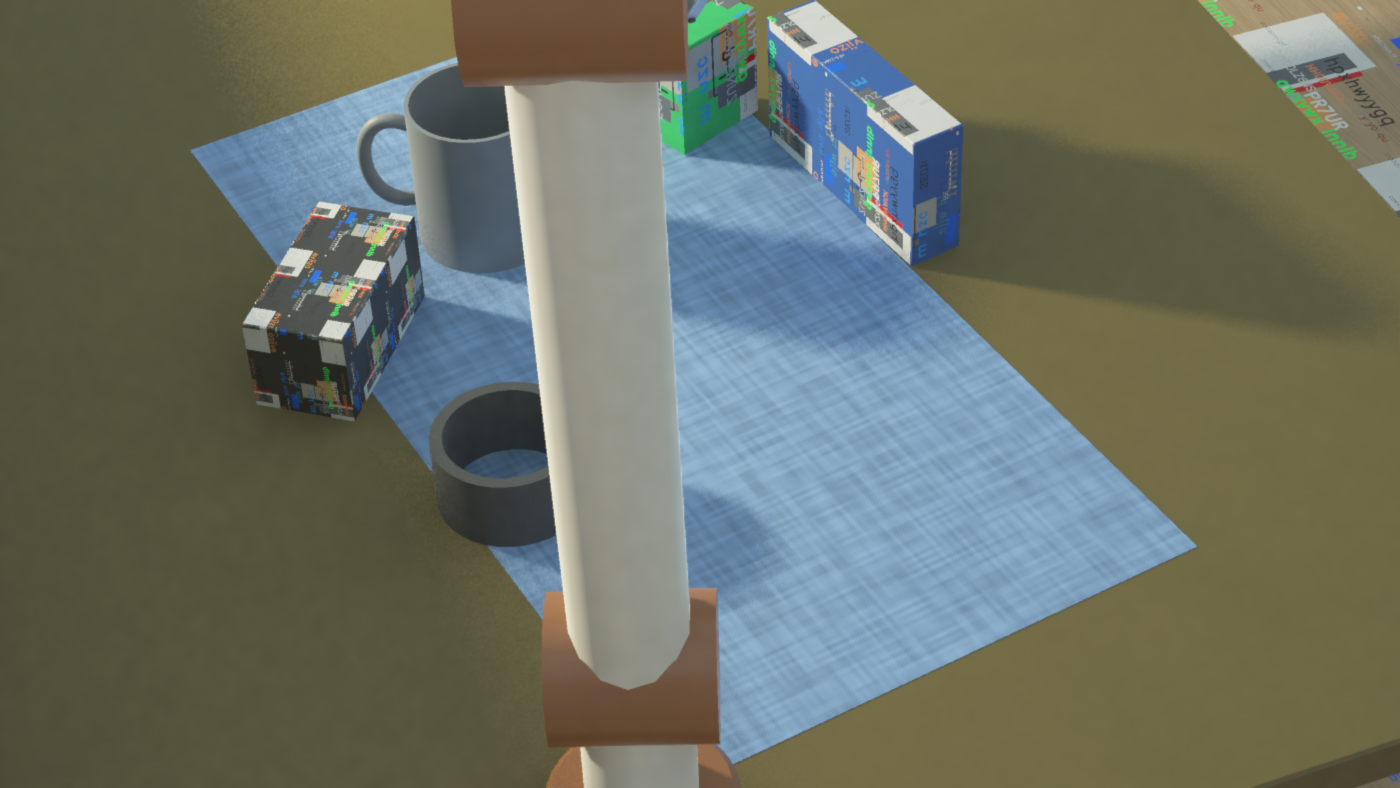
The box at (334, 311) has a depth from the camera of 5 feet.
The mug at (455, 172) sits 6 feet from the camera.
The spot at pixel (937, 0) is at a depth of 7 feet.
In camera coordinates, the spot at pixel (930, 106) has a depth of 6 feet.
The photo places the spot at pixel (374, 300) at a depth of 6 feet.
